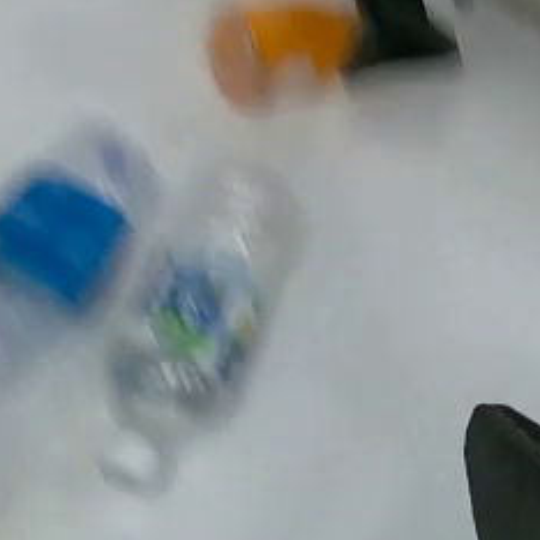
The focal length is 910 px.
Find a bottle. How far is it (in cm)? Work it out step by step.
Location: (188, 335)
Opposite edges: (130, 301), (252, 351)
Apparent size = √((252 − 130)² + (351 − 301)²) = 132 px
True size ≈ 7.0 cm
Distance = focal length × true size / apparent size = 910 × 7.0 / 132 = 48.3 cm
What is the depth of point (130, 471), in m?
0.44
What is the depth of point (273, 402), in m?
0.52
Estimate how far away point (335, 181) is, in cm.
61.3
